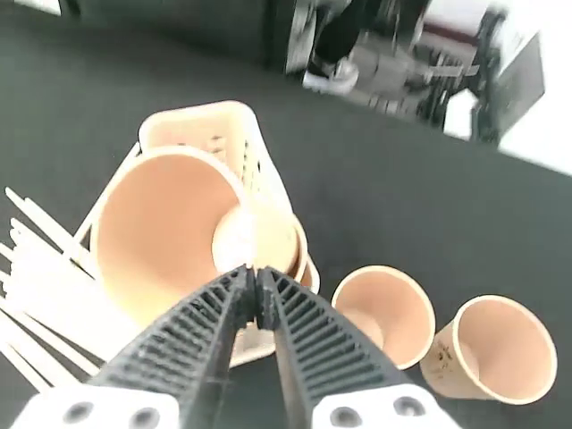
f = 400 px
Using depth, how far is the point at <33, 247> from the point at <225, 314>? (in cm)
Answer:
Around 34.6 cm, point to point.
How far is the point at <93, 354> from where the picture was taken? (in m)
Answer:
Depth: 0.339 m.
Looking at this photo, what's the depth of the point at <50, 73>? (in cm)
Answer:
Roughly 47.6 cm.
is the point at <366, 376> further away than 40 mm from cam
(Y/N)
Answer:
Y
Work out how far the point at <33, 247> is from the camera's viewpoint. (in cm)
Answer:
Roughly 37.8 cm.
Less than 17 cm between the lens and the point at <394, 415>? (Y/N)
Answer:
Y
